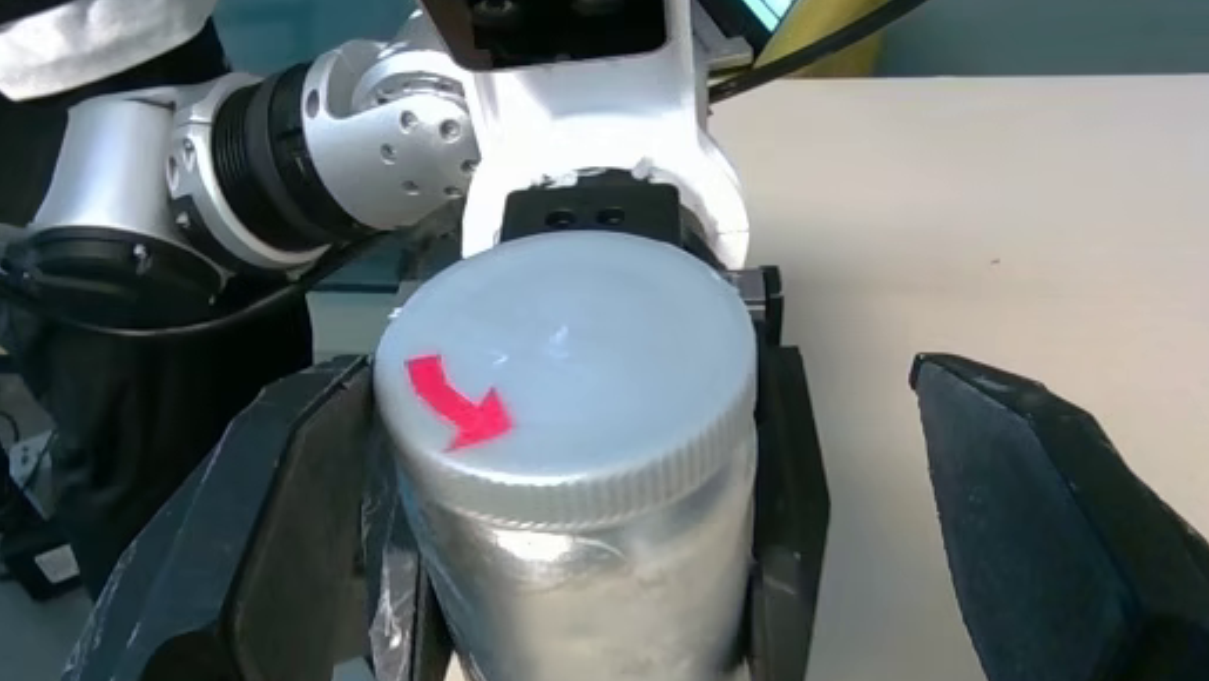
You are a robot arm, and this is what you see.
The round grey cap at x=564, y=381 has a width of 5.2 centimeters.
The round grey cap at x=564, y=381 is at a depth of 12.4 centimeters.
